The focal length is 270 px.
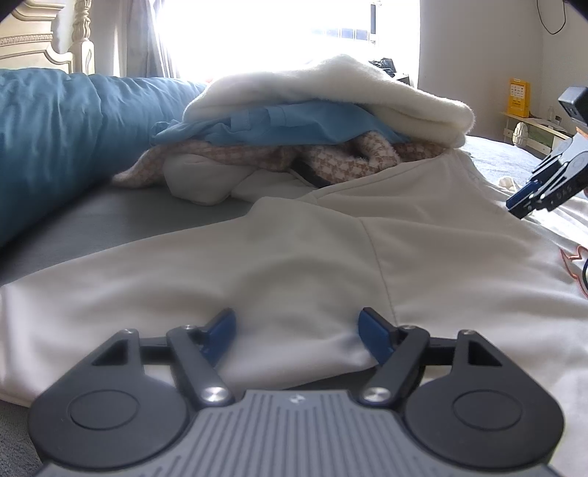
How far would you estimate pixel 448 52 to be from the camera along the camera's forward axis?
47.61 inches

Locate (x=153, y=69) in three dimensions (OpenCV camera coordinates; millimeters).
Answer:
(-770, -980, 1088)

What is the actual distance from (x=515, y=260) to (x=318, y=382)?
213 mm

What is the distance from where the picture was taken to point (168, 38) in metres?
1.074

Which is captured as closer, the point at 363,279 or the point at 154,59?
the point at 363,279

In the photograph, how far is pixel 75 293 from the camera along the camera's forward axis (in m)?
0.165

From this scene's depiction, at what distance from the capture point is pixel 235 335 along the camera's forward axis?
0.146 metres

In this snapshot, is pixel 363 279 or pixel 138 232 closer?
pixel 363 279

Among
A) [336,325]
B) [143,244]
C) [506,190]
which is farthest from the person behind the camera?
[506,190]

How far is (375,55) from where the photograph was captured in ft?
6.046

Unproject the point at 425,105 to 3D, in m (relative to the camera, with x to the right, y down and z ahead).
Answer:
(0.156, -0.175, 0.269)

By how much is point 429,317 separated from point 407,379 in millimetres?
92

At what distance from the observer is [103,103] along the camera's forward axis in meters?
0.332

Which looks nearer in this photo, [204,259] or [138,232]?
[204,259]

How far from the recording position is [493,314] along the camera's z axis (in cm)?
14.6

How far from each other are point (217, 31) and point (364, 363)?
2.579 meters

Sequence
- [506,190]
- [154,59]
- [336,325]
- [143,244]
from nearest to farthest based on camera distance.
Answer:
[336,325] → [143,244] → [506,190] → [154,59]

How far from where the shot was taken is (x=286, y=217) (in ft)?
0.733

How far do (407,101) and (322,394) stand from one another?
12.53 inches

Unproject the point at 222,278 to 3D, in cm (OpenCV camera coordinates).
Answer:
(-5.0, 1.9, 18.3)

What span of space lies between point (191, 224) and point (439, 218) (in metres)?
0.241

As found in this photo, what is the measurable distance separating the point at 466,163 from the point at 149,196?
0.421m

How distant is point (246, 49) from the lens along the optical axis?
183.9cm
